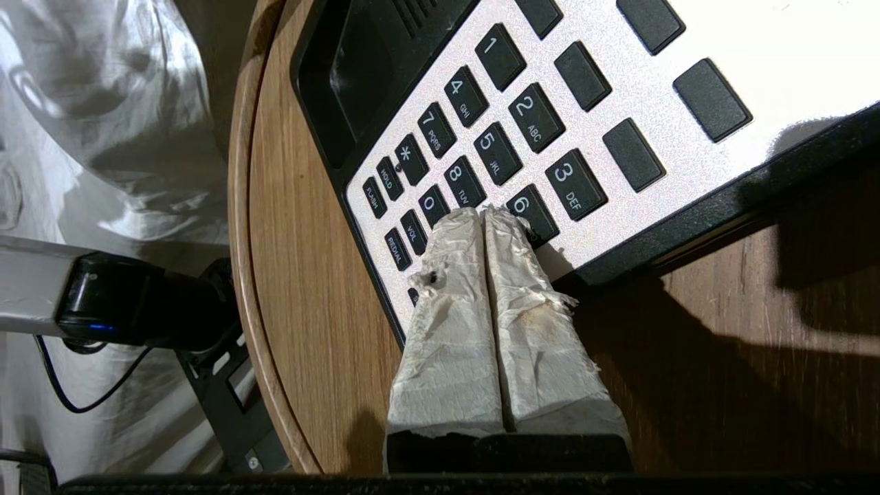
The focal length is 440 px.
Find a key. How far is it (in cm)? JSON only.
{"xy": [493, 146], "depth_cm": 12.3}
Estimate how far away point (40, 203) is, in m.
0.780
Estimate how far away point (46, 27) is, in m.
0.359
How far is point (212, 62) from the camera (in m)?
0.419
